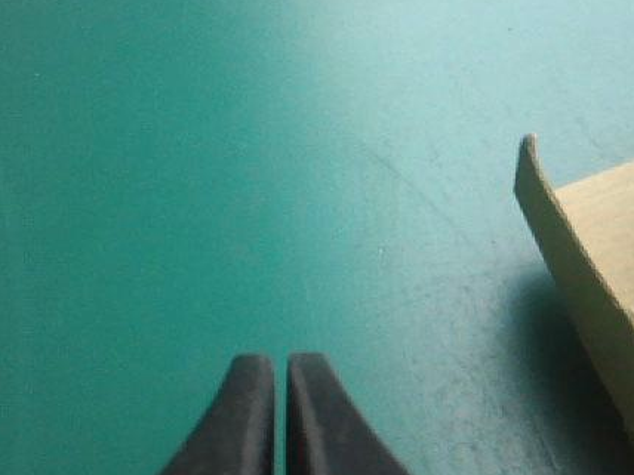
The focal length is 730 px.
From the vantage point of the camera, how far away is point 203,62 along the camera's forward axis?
44.7cm

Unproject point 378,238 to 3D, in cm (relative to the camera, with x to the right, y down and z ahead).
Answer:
(3.1, 0.1, 37.0)

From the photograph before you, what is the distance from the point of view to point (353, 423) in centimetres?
9.4

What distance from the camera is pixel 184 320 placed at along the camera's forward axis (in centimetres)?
37.0

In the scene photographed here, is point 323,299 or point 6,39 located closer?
point 323,299

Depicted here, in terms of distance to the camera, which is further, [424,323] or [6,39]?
[6,39]

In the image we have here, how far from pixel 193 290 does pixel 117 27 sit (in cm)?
20.5

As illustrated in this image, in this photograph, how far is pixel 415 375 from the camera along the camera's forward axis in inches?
13.22

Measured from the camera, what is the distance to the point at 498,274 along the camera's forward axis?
1.147ft

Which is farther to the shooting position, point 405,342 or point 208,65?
point 208,65

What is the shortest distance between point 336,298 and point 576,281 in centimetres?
11.5

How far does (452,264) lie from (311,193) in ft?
0.28

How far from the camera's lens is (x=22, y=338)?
0.38 metres

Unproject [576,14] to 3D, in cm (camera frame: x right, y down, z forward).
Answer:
(14.2, -12.3, 40.9)

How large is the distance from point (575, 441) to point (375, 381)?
0.279 feet

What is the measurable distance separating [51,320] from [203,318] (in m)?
0.09

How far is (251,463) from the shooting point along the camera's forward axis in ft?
0.28

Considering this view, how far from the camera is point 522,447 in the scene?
12.37 inches

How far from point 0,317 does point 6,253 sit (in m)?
0.04

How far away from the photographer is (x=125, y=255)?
39.4 centimetres

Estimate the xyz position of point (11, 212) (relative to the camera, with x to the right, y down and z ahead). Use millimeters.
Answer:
(-180, -15, 423)
